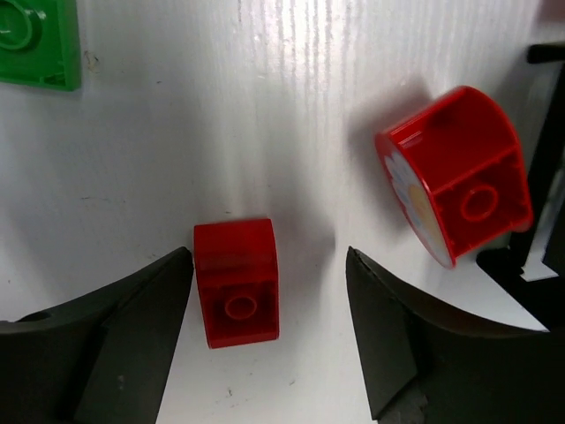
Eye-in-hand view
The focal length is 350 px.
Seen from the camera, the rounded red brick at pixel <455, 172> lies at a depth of 0.107 metres.
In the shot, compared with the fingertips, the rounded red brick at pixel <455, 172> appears higher.
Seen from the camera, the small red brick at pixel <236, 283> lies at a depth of 0.134 metres.
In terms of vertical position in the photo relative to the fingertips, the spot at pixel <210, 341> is further down.
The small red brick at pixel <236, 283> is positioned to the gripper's left.
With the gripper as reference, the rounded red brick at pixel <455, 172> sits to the right.
